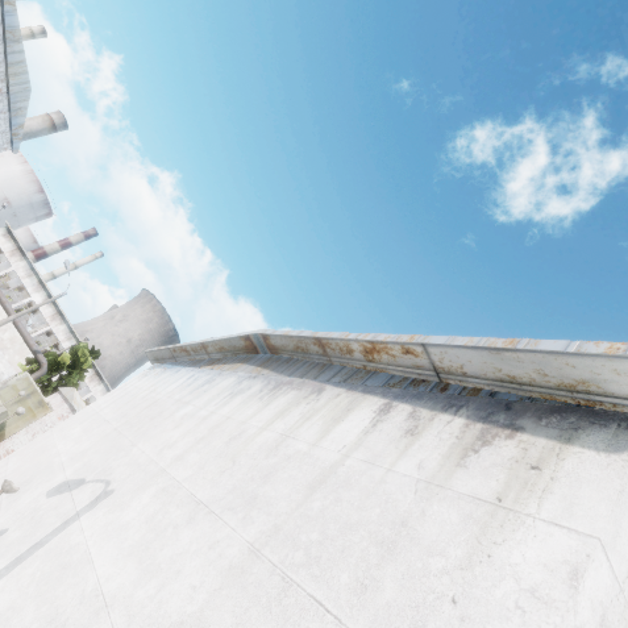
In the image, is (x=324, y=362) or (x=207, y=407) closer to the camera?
(x=324, y=362)

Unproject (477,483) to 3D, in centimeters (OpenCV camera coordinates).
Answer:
(143, 147, 385)

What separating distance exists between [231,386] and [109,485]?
2973 mm

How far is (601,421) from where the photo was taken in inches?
150

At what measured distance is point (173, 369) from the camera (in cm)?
1446

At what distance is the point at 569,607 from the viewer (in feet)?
8.82

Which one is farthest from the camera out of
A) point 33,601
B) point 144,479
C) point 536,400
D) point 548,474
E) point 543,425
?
point 144,479

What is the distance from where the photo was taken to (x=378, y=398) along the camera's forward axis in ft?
19.8

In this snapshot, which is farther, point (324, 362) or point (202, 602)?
point (324, 362)

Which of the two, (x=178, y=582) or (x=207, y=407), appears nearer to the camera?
(x=178, y=582)

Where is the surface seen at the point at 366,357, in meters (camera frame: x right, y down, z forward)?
(0.84, 0.67, 6.85)

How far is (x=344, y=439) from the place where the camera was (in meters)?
5.51

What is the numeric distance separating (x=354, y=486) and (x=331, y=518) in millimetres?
418

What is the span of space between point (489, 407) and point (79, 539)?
6114mm

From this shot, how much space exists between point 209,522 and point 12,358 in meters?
56.3

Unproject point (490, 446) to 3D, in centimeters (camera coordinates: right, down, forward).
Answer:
(169, 125, 417)

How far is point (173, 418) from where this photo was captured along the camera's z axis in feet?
31.6

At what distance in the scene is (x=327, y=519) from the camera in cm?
435

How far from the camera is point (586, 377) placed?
388 cm

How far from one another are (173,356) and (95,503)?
27.1 ft

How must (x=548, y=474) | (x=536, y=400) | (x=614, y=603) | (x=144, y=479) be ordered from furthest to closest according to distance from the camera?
1. (x=144, y=479)
2. (x=536, y=400)
3. (x=548, y=474)
4. (x=614, y=603)

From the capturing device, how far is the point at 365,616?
10.7 ft

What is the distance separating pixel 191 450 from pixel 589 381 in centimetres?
609
